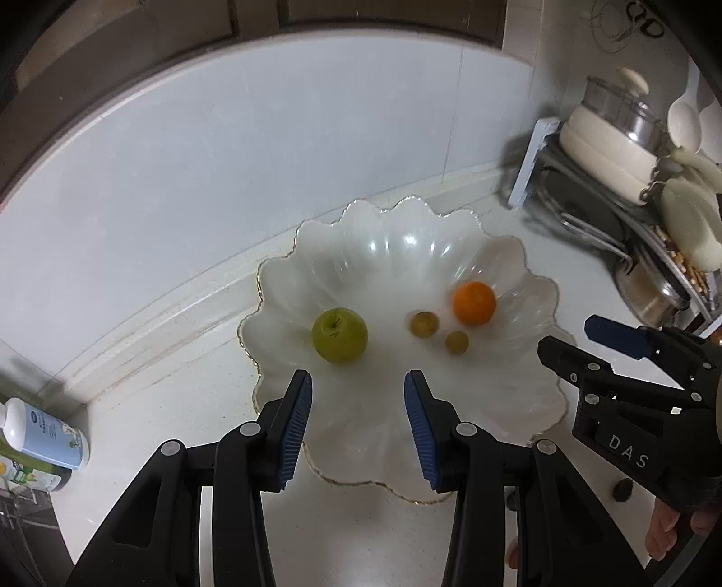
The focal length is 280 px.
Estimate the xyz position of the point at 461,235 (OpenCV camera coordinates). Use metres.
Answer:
(0.114, -0.078, 0.283)

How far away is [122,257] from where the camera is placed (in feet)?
0.574

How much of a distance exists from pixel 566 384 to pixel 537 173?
0.338 meters

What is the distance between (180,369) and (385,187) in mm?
313

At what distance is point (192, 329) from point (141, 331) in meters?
0.063

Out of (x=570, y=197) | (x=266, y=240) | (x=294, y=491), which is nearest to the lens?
(x=294, y=491)

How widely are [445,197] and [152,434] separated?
0.470m

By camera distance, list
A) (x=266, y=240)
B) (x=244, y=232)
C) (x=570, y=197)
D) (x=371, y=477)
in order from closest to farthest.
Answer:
(x=371, y=477) → (x=244, y=232) → (x=266, y=240) → (x=570, y=197)

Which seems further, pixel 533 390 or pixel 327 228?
pixel 327 228

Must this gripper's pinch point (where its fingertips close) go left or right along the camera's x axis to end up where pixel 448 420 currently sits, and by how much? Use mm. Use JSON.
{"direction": "right", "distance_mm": 30}

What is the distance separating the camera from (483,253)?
0.275m

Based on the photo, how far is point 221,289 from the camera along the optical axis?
0.859 ft

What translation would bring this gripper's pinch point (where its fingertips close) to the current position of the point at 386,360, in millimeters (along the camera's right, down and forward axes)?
(27, 15, 124)

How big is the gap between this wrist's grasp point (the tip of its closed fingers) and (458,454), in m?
0.069

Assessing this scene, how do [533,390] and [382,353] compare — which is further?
[382,353]

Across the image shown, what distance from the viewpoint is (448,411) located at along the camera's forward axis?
86 millimetres

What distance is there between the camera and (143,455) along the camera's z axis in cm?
19.7

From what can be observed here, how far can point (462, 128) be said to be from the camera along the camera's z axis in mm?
286

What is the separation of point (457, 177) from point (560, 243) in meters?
0.204

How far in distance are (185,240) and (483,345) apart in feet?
0.985

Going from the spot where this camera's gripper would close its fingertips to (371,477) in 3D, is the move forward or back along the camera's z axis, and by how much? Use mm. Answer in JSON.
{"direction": "forward", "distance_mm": 24}

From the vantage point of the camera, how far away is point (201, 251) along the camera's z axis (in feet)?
0.755

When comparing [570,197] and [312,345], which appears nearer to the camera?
[312,345]

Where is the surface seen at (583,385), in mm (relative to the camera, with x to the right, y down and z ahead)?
(106, 37, 94)

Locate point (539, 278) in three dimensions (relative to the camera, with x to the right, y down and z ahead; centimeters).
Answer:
(18.1, -2.8, 23.3)

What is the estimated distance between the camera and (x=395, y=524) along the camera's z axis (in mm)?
177

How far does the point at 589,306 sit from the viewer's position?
289 mm
